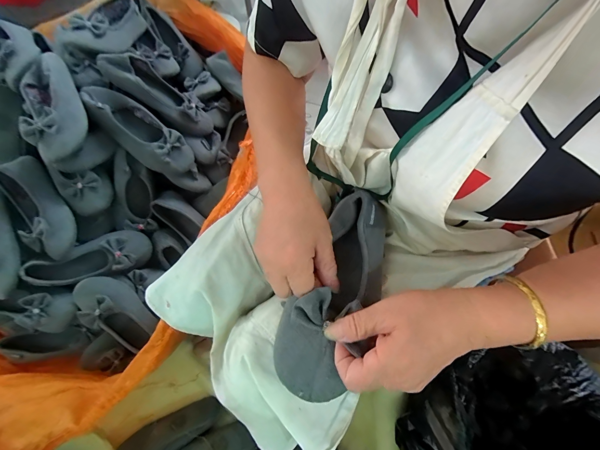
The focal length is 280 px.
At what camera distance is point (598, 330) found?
21.2 centimetres

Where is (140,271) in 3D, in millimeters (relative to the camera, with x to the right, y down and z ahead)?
(-365, 107, 634)

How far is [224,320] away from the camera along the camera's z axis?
350 mm

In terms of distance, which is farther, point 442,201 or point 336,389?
point 336,389

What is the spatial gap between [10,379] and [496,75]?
2.907ft

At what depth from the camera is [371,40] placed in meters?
0.196

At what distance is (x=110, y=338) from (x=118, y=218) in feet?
0.871

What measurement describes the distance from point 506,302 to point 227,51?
33.57 inches

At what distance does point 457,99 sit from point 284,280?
203 mm

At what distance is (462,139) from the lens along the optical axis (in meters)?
0.182

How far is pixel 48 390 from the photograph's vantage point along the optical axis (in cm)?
50.8

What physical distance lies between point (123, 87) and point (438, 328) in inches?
30.30

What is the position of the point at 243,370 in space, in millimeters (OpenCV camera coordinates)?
(-59, 154, 294)

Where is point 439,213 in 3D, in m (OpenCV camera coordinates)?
(0.115, -0.010, 0.227)

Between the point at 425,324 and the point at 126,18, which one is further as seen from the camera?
the point at 126,18

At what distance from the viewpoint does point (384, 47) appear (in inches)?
7.73

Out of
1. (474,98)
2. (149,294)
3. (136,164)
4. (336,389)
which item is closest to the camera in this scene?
(474,98)

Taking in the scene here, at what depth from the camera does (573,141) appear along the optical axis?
0.163 m

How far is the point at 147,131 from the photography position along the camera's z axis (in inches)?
24.31

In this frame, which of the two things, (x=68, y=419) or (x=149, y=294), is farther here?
(x=68, y=419)

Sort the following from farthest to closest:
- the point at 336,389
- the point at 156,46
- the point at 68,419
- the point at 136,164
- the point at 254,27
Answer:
1. the point at 156,46
2. the point at 136,164
3. the point at 68,419
4. the point at 254,27
5. the point at 336,389

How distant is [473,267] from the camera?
34.4cm

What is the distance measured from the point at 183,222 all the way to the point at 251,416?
0.523m
